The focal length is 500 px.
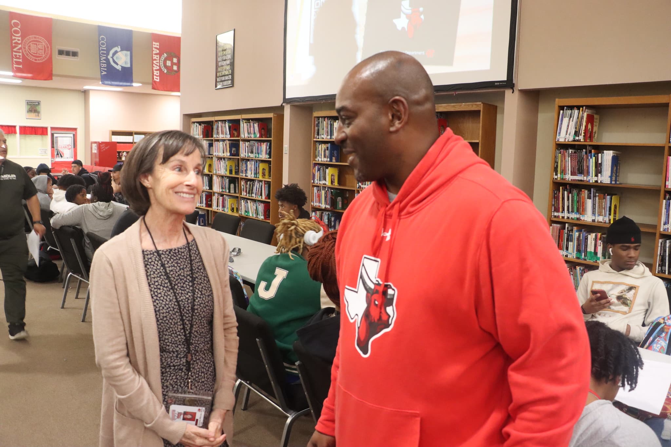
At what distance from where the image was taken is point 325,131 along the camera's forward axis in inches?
256

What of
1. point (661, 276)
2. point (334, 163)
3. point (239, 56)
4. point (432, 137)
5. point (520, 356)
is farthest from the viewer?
point (239, 56)

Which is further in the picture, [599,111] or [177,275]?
[599,111]

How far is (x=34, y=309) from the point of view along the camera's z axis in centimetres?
494

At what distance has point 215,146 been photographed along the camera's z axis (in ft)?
28.3

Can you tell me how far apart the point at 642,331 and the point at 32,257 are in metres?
6.57

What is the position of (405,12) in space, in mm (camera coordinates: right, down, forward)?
(724, -2190, 5211)

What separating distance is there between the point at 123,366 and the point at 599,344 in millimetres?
1433

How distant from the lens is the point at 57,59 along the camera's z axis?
11352 millimetres

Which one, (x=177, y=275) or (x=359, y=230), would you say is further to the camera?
(x=177, y=275)

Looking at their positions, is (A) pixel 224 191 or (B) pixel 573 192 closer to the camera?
(B) pixel 573 192

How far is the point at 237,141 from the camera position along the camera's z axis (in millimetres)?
8344

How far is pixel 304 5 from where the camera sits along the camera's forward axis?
21.5ft

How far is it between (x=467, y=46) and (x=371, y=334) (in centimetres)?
436

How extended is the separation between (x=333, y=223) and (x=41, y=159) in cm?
1220

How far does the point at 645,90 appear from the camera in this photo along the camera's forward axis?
4.06m

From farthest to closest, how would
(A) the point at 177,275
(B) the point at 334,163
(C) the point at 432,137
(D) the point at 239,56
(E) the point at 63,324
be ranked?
(D) the point at 239,56 > (B) the point at 334,163 > (E) the point at 63,324 > (A) the point at 177,275 > (C) the point at 432,137

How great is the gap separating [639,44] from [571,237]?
5.25 feet

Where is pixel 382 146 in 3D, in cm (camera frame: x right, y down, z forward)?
(10, -15, 101)

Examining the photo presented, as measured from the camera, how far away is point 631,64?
388 centimetres

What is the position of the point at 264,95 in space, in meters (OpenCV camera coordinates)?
(-1.05, -1.90, 7.45)

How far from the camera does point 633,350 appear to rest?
162cm

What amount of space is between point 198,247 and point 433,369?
88 centimetres
